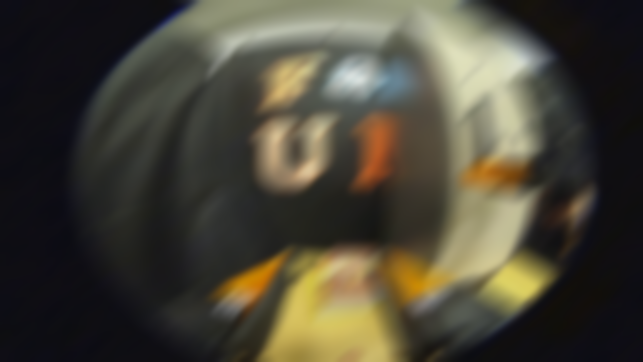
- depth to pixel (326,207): 0.717 m
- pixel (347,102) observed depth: 0.685 m
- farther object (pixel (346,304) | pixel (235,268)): pixel (235,268)
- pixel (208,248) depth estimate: 0.603 m
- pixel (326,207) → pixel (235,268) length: 0.607 m
